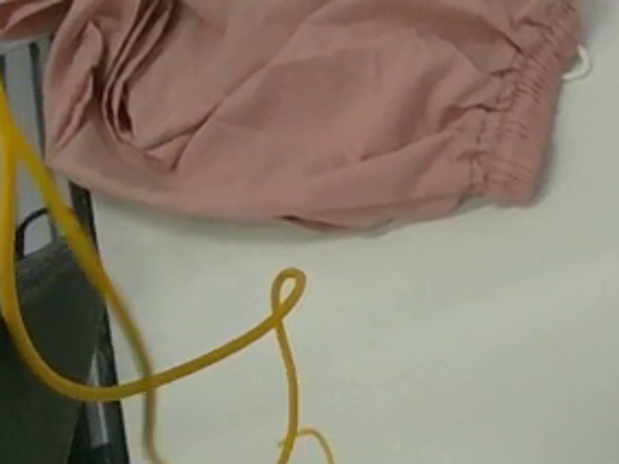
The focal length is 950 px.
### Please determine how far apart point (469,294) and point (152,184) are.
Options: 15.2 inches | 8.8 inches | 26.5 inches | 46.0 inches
8.8 inches

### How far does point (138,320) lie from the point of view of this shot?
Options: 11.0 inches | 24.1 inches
24.1 inches

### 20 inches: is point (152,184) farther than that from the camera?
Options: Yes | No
Yes

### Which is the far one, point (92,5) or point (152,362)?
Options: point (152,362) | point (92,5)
point (92,5)

